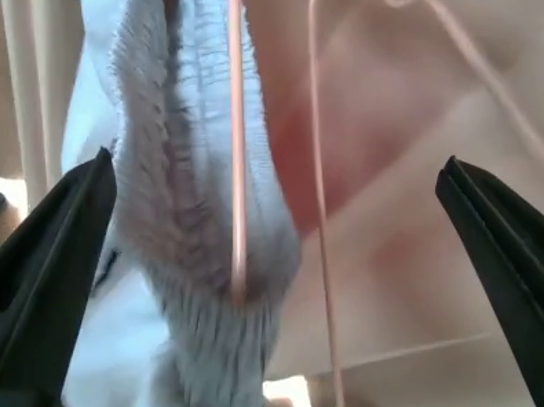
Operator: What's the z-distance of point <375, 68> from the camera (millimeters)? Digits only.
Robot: 360
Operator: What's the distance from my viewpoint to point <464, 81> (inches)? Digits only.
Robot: 13.7
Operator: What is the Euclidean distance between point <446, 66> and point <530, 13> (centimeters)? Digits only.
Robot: 6.4
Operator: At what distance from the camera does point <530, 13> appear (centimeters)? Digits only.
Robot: 29.2
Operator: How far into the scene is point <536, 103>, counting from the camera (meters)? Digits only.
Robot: 0.339
